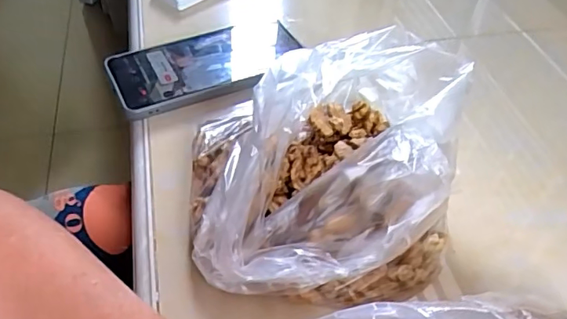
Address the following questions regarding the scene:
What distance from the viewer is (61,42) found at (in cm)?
142.9

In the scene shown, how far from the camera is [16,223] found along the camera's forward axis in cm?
27.5

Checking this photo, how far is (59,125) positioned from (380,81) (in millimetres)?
1389

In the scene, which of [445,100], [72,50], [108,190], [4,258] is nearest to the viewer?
[4,258]

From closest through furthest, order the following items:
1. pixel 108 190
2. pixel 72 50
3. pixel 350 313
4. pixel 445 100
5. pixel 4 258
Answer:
pixel 350 313 < pixel 4 258 < pixel 445 100 < pixel 108 190 < pixel 72 50

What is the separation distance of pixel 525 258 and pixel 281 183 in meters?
0.159

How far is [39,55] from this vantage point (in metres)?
1.498

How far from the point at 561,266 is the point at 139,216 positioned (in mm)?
267

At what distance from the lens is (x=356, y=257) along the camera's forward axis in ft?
0.847

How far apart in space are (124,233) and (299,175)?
14.8 centimetres

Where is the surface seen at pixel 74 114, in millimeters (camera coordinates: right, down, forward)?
(-614, -131, 1465)

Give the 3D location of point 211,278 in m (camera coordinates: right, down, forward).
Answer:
(-0.039, 0.064, 0.272)

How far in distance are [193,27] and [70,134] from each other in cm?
116.7

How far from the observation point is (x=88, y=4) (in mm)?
1248

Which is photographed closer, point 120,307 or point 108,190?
point 120,307

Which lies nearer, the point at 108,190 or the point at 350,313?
the point at 350,313

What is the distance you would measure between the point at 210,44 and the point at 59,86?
1.190 metres

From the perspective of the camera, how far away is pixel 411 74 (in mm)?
337

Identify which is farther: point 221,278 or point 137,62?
point 137,62

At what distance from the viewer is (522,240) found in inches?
13.15

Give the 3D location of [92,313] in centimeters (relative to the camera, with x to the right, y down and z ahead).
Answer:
(-8.4, 6.7, 22.1)

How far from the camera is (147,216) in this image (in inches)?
12.88

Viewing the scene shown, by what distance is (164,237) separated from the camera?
31.5 cm
